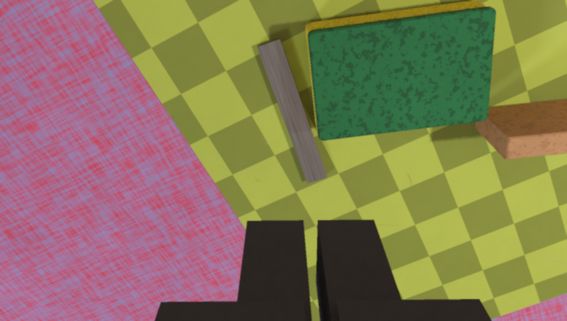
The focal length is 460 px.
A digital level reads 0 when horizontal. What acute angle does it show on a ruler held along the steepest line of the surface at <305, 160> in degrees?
0
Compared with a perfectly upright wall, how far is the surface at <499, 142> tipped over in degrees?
0
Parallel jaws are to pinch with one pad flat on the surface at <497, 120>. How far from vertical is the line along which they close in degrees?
90
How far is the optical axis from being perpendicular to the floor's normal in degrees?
63
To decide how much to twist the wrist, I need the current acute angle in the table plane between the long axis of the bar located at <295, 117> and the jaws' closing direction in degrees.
72
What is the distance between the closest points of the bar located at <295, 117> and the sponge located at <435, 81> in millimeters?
4
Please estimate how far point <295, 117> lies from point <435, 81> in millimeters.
88
